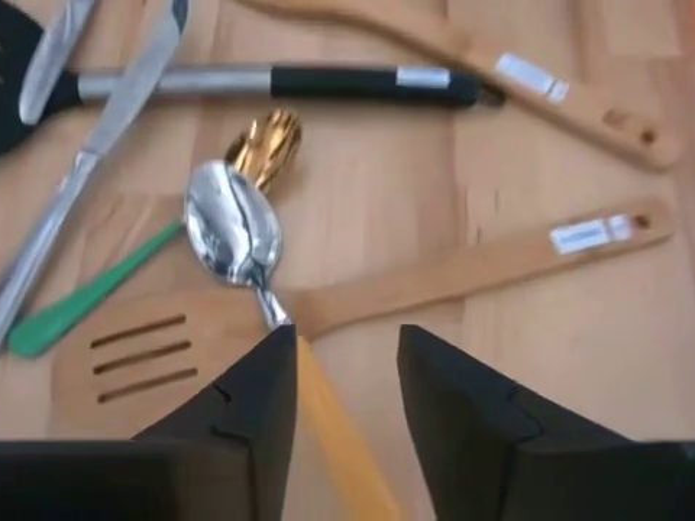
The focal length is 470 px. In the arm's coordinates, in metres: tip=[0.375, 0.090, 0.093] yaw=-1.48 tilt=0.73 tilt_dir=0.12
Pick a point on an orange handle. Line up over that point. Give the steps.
Orange handle: pixel (338, 433)
Where the gripper would land: (340, 392)
Error right in the picture ~ -0.002 m
Error up in the picture ~ -0.018 m
Picture right, in the arm's axes = (cos(yaw), sin(yaw)) = (cos(-1.48), sin(-1.48)) = (0.091, -0.996)
Picture up, in the arm's axes = (-sin(yaw), cos(yaw)) = (0.996, 0.091)
Move = error right * picture right + error up * picture up = -0.002 * (0.091, -0.996) + (-0.018) * (0.996, 0.091) = (-0.018, 0.000) m
Goal = tip + move = (0.375, 0.090) + (-0.018, 0.000) = (0.357, 0.090) m
Length of the move = sqrt((-0.018)**2 + 0.000**2) = 0.018 m
Lined up to begin with (within 0.02 m)? 0.018 < 0.02, so yes
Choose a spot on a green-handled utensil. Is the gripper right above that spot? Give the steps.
Green-handled utensil: pixel (90, 295)
Where the gripper would land: (340, 392)
Error right in the picture ~ -0.120 m
Error up in the picture ~ 0.044 m
Picture right, in the arm's axes = (cos(yaw), sin(yaw)) = (cos(-1.48), sin(-1.48)) = (0.091, -0.996)
Picture up, in the arm's axes = (-sin(yaw), cos(yaw)) = (0.996, 0.091)
Move = error right * picture right + error up * picture up = -0.120 * (0.091, -0.996) + 0.044 * (0.996, 0.091) = (0.033, 0.124) m
Goal = tip + move = (0.375, 0.090) + (0.033, 0.124) = (0.408, 0.214) m
Length of the move = sqrt(0.033**2 + 0.124**2) = 0.128 m
Lined up (within 0.02 m)? 0.128 >= 0.02, so no
